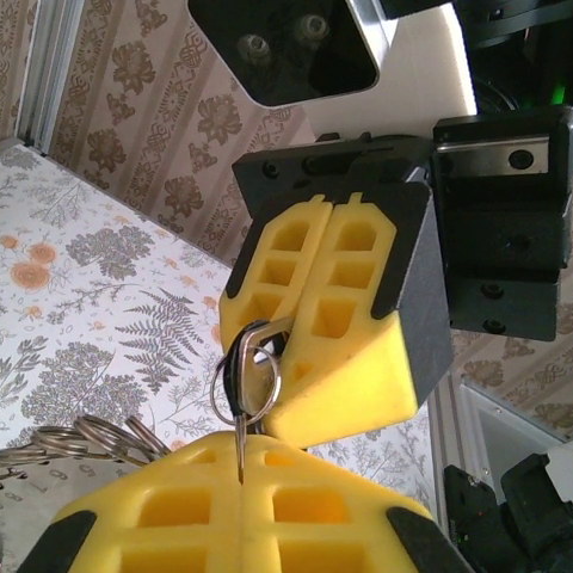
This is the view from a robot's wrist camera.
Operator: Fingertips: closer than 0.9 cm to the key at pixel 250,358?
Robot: No.
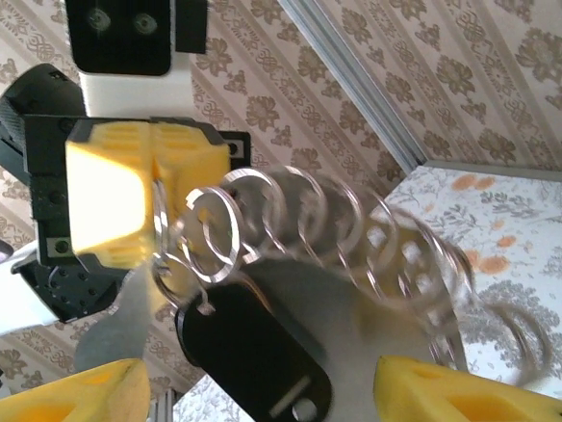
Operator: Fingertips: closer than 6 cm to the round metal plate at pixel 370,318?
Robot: Yes.
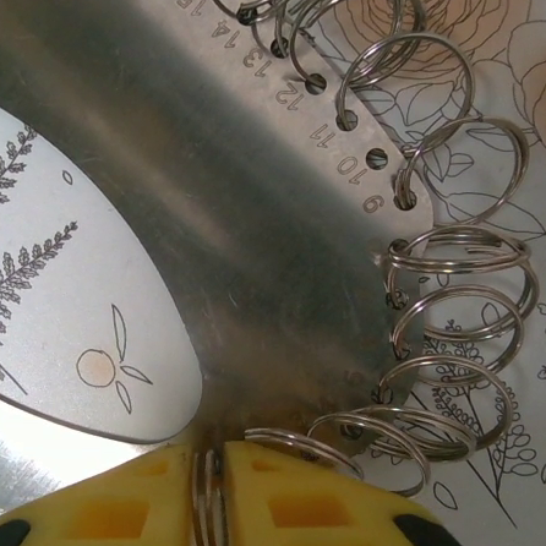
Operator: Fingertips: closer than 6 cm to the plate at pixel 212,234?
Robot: Yes.
